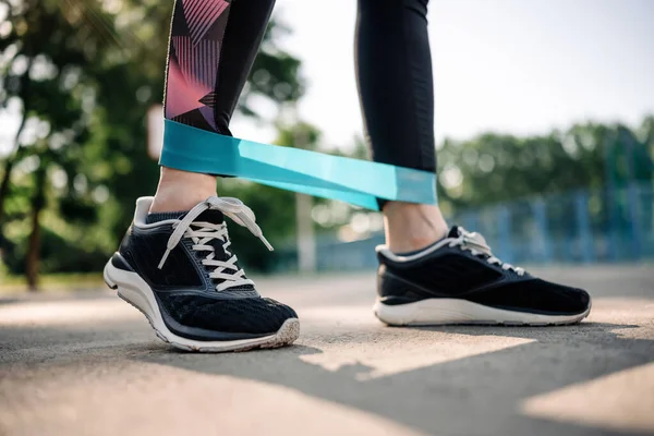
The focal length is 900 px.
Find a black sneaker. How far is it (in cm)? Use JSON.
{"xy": [470, 289], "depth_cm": 106.7}
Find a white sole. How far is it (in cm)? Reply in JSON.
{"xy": [462, 314], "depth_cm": 107.3}
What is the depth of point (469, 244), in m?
1.093
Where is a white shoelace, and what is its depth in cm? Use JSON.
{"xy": [216, 233], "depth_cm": 96.1}
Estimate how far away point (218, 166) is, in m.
0.977
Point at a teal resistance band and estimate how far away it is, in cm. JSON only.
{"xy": [294, 168], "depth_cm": 104.6}
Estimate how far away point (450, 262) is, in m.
1.076
